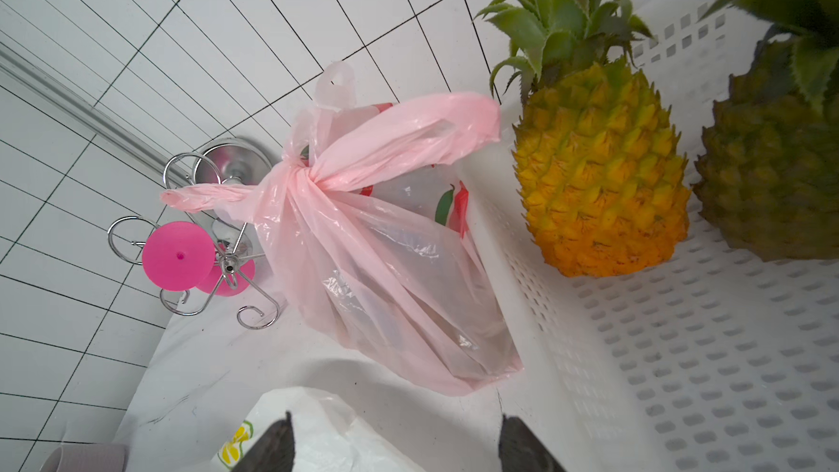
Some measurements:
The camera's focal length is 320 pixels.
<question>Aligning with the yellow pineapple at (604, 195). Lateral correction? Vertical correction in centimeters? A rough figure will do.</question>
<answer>Shift it 13 cm right and 3 cm up.</answer>
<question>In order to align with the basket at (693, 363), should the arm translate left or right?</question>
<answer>Right, judging by the image.</answer>
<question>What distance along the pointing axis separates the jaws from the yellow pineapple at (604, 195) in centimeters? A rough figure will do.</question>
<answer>13 cm.</answer>
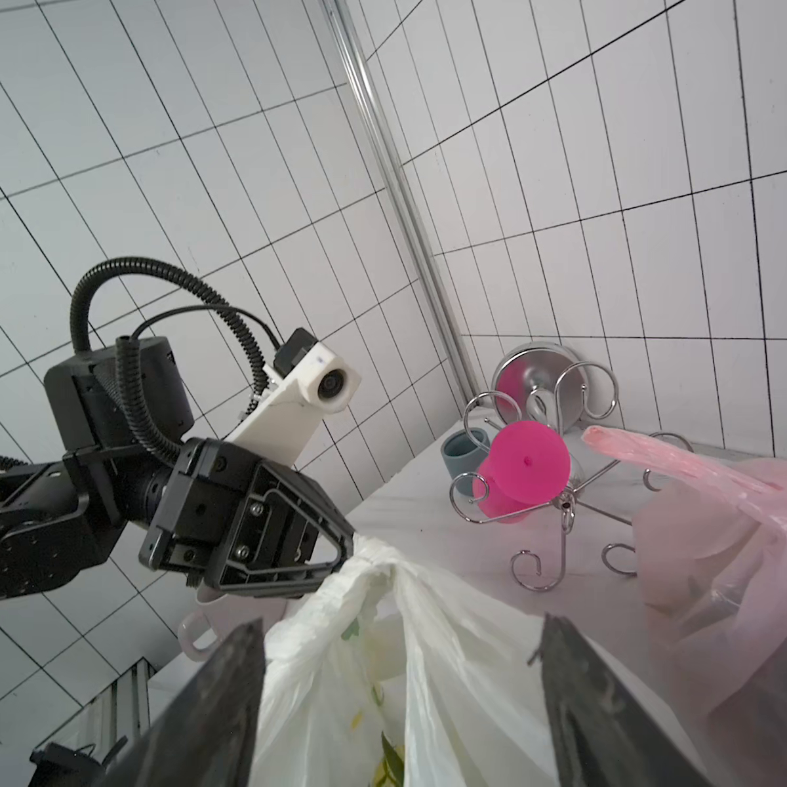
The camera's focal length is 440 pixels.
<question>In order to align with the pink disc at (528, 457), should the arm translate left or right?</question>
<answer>Right, judging by the image.</answer>
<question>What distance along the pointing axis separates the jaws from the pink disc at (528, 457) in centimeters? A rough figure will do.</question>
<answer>29 cm.</answer>
